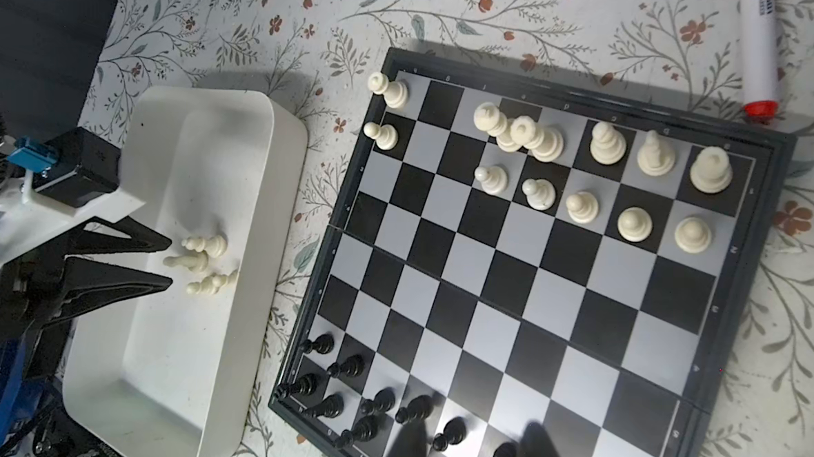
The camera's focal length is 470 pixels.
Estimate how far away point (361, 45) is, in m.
0.370
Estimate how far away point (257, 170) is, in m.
0.393
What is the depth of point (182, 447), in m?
0.360
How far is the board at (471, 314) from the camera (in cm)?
27.7
